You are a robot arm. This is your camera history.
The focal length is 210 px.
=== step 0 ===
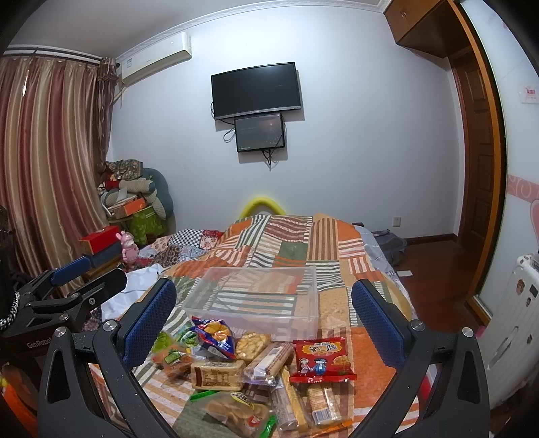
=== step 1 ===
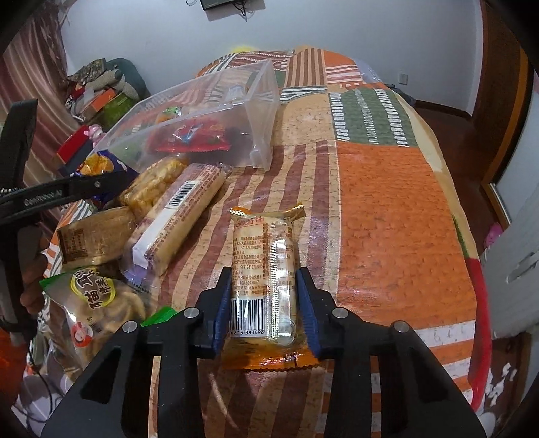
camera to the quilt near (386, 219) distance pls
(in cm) 13.1
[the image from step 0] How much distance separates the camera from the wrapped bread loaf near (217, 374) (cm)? 22.2
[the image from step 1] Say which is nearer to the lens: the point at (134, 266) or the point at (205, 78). point at (134, 266)
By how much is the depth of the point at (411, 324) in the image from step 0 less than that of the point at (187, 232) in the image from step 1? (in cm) 8.8
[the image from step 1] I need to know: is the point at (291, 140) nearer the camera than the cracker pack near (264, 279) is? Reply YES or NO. NO
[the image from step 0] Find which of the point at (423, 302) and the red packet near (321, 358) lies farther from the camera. point at (423, 302)
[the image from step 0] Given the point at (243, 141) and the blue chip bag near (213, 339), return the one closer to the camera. blue chip bag near (213, 339)
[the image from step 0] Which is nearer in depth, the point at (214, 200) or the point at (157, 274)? point at (157, 274)
